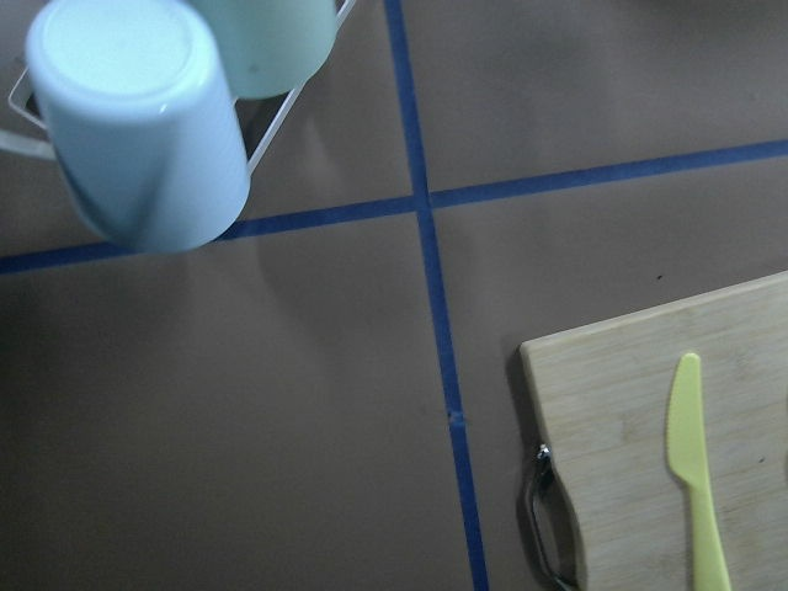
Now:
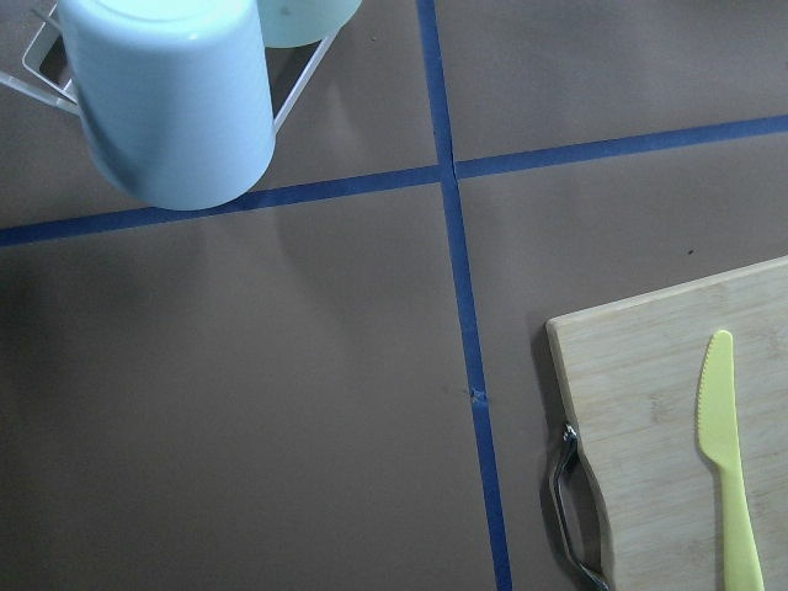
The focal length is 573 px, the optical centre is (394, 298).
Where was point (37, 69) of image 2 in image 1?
[23, 106]
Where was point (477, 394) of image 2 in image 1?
[454, 414]
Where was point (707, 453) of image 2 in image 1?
[676, 471]
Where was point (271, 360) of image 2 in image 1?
[255, 384]
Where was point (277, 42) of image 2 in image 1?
[247, 93]
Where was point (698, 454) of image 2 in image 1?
[668, 473]
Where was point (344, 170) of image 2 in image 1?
[323, 201]
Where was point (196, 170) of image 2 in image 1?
[171, 219]
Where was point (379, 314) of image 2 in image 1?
[359, 339]
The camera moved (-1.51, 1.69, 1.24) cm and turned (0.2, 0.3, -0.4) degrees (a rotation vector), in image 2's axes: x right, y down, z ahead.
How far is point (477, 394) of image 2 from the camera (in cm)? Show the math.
Match in image 1: (454, 414)
Lens distortion: small
Corrected for the turn = (454, 414) rotated by (-0.2, -0.3, 0.4) degrees = (450, 416)
Parallax in x = 450 − 477 = -27 px
Pixels from centre = 450 − 394 = 56 px
Depth = (focal length × move right − pixels from centre × move ahead) ÷ parallax = (573 × (-1.51) − 56 × 1.24) ÷ (-27) = (-865.23 − 69.44) ÷ (-27) = -934.67 ÷ (-27) = 34.6 cm
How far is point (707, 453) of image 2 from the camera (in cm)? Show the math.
Match in image 1: (676, 471)
Lens distortion: small
Corrected for the turn = (676, 471) rotated by (-0.2, -0.3, 0.4) degrees = (671, 475)
Parallax in x = 671 − 707 = -36 px
Pixels from centre = 671 − 394 = 277 px
Depth = (focal length × move right − pixels from centre × move ahead) ÷ parallax = (573 × (-1.51) − 277 × 1.24) ÷ (-36) = (-865.23 − 343.48) ÷ (-36) = -1208.71 ÷ (-36) = 33.6 cm
